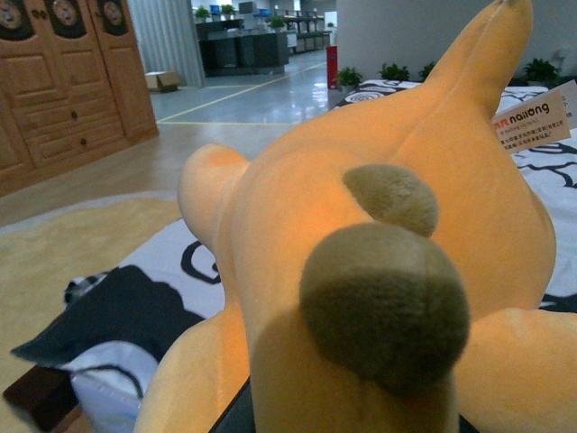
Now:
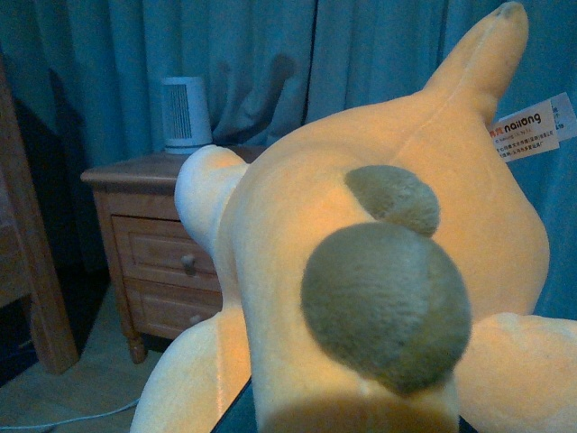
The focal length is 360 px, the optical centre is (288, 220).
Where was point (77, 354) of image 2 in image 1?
hidden
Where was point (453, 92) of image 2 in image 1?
moved
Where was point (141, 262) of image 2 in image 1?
hidden
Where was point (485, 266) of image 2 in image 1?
moved
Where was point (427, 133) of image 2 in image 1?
moved
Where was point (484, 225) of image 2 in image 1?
moved
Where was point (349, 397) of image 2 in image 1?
moved
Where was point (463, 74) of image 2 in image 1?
moved
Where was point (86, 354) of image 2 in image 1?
hidden
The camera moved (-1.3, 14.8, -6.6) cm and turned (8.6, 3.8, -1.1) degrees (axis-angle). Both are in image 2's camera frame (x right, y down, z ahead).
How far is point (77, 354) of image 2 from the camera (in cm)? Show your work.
In image 1: hidden, so can't triangulate
Depth by eye ≈ 91.4 cm
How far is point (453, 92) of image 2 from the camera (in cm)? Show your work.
In image 1: it moved, so can't triangulate
Depth by eye ≈ 14.2 cm
